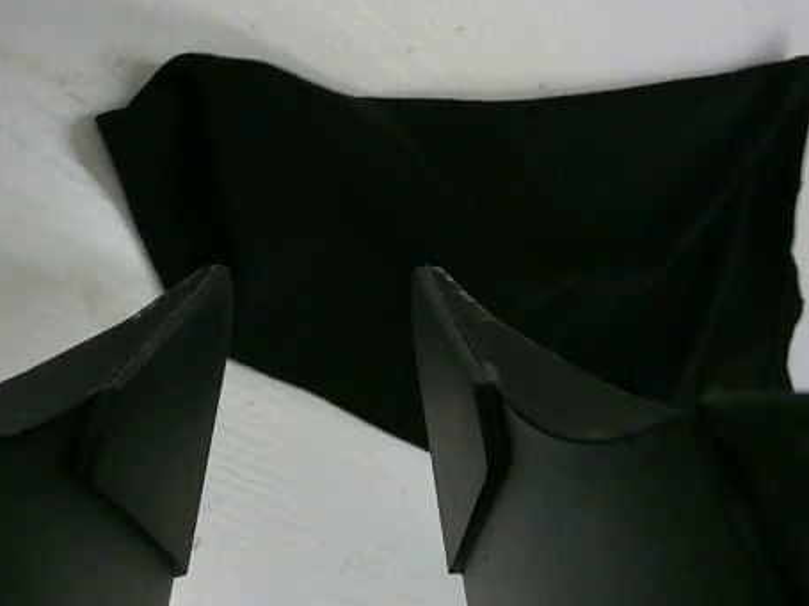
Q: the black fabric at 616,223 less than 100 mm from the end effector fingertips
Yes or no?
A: No
